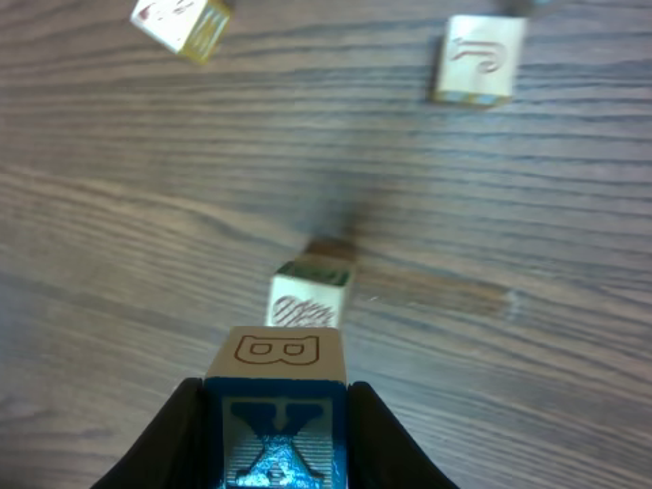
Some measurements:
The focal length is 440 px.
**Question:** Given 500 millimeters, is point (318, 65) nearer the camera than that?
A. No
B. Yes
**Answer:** B

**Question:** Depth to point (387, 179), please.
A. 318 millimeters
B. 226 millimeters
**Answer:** B

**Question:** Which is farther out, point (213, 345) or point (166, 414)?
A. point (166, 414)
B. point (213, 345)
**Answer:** B

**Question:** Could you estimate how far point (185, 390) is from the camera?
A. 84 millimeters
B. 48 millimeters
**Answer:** A

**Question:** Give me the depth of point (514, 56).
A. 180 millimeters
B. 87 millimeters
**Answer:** A

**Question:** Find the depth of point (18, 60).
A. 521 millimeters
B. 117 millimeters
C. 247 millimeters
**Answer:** C

